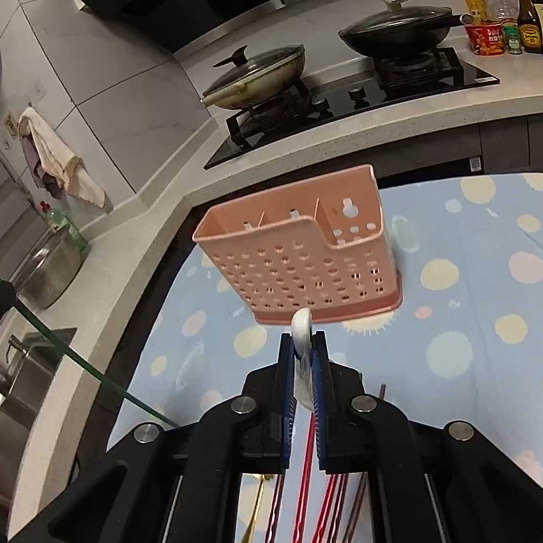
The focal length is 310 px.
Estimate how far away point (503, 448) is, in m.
0.184
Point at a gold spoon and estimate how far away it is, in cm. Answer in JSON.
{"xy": [251, 524], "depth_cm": 21.5}
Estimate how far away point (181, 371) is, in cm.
38.1
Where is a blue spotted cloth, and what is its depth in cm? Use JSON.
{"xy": [529, 311], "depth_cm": 25.3}
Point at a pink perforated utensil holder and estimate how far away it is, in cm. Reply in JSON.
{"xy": [297, 251], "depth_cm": 28.4}
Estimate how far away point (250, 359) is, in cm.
35.7
